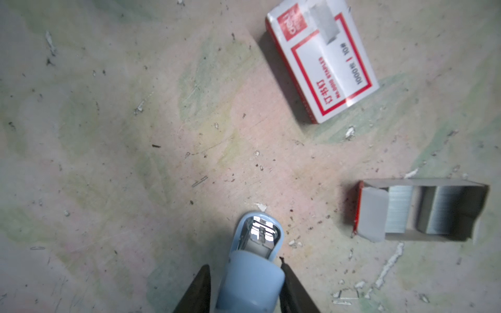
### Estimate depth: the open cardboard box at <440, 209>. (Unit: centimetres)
9.4

